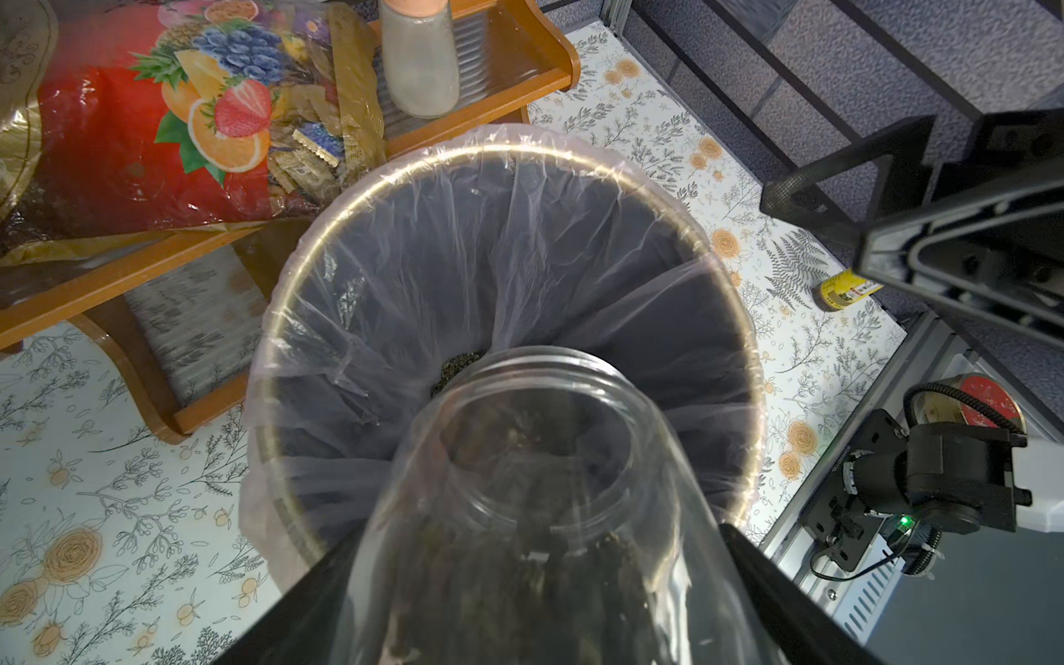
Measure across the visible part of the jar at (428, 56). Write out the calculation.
Physical size ≈ 6.0 cm
Endpoints: (383, 60), (456, 55)
Size in the image = √((456 - 383)² + (60 - 55)²) = 73 px
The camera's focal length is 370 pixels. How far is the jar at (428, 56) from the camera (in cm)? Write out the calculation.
Distance from the camera = focal length · physical size / size in the image = 370 · 6.0 / 73 = 30.4 cm
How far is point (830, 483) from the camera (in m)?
0.446
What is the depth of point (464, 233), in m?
0.237
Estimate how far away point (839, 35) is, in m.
0.501
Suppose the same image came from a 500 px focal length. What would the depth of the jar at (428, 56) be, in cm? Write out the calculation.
Distance from the camera = focal length · physical size / size in the image = 500 · 6.0 / 73 = 41.1 cm
